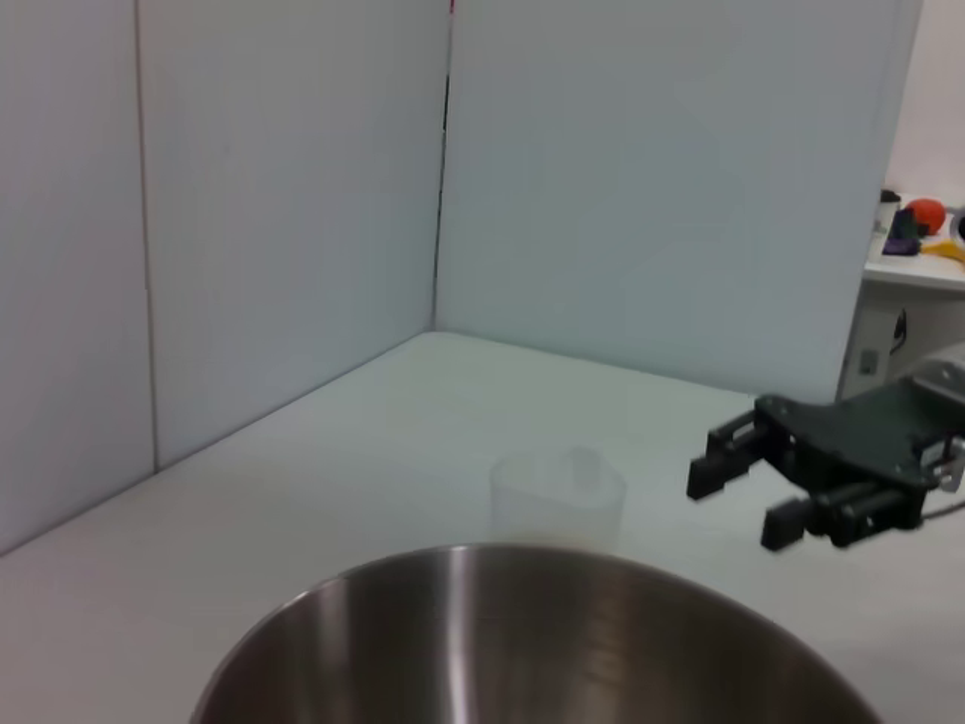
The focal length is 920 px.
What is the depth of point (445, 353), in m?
0.901
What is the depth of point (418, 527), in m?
0.573
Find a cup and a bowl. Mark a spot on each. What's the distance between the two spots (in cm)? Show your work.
Cup: at (557, 495), depth ~ 62.5 cm
Bowl: at (528, 634), depth ~ 38.4 cm
Gap across the image ~ 4.2 cm
Depth gap = 62.5 - 38.4 = 24.1 cm
Total distance = sqrt(gap across the image**2 + depth gap**2) = sqrt(4.2**2 + 24.1**2) = 24.5 cm
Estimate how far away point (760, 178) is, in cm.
81.2
